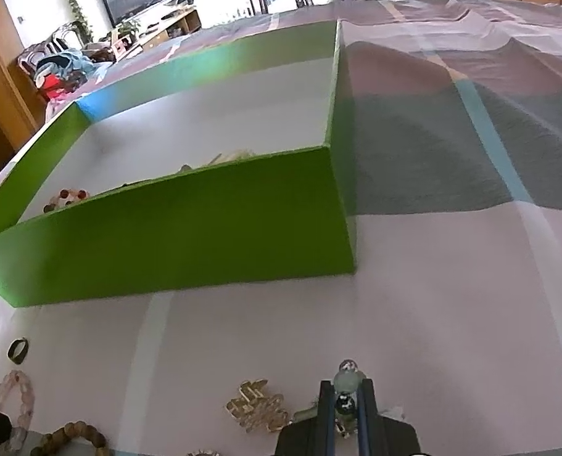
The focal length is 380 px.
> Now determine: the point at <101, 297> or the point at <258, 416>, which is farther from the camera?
The point at <101, 297>
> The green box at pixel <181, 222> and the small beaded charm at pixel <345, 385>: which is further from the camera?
The green box
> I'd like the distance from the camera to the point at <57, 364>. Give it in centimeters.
20.0 cm
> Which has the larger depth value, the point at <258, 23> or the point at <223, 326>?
The point at <258, 23>
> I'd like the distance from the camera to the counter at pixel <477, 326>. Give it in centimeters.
14.4 cm
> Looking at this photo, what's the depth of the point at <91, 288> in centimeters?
21.7 cm
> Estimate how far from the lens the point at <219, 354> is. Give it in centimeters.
17.2 cm
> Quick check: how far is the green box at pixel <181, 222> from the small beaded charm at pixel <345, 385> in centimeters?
10.2 cm
